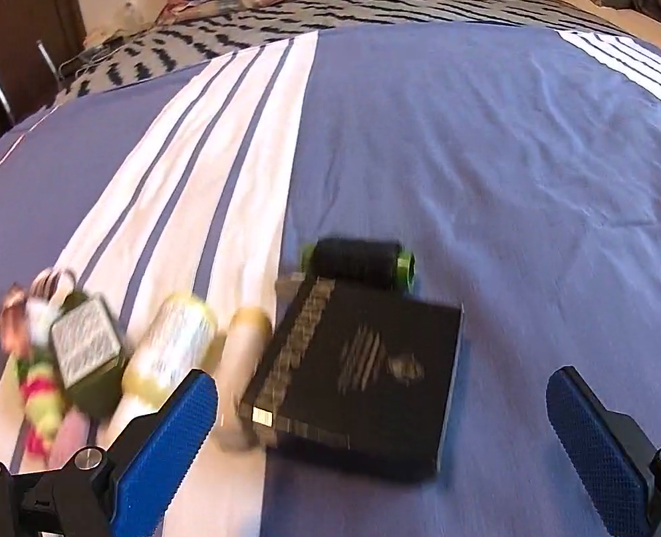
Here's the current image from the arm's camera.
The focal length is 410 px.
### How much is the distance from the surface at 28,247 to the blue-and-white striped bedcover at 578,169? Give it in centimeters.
Around 47.7 cm.

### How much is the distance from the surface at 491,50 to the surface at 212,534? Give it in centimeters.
Around 61.0 cm.

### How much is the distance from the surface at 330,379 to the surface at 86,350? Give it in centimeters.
Around 12.9 cm.

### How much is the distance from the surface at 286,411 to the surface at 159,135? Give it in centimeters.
Around 39.8 cm.

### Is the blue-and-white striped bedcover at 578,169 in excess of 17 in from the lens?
no

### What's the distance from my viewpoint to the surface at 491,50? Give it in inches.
Close to 19.3 in.

